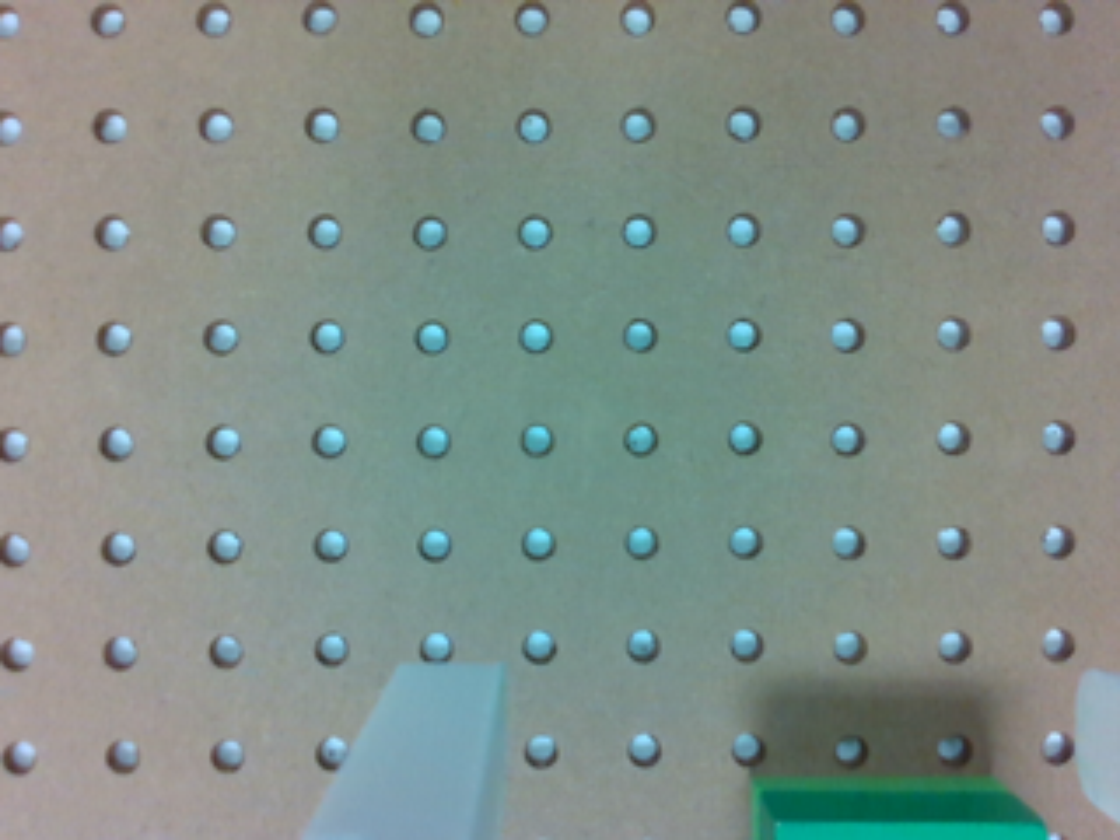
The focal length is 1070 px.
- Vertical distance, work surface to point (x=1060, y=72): 0 millimetres.
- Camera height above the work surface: 261 millimetres.
